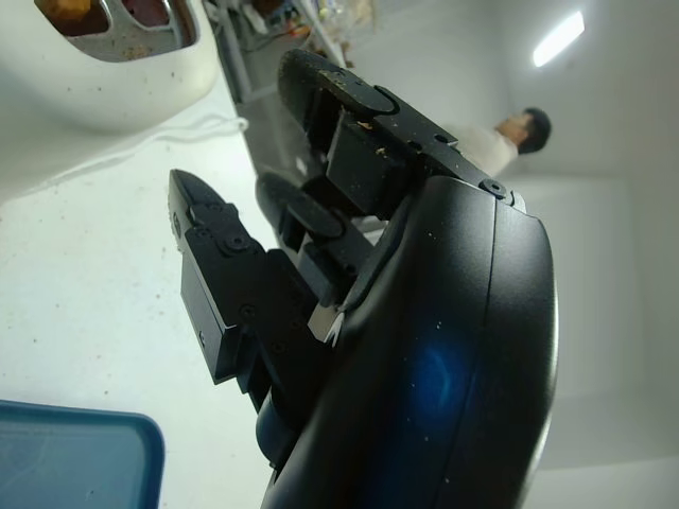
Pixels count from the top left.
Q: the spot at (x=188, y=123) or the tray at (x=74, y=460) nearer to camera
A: the tray at (x=74, y=460)
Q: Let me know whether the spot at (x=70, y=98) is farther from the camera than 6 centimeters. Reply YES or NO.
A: YES
